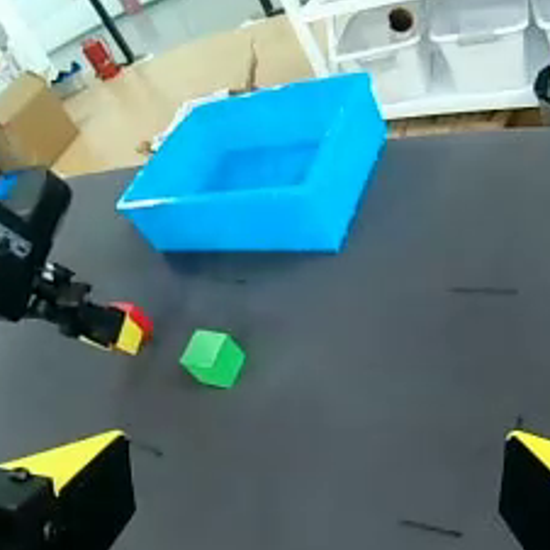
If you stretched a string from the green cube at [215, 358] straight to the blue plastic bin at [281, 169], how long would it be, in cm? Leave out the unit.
24.5
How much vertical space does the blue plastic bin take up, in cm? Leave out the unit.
7.2
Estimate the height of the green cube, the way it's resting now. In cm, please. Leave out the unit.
2.8
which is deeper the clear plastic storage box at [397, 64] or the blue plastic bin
clear plastic storage box
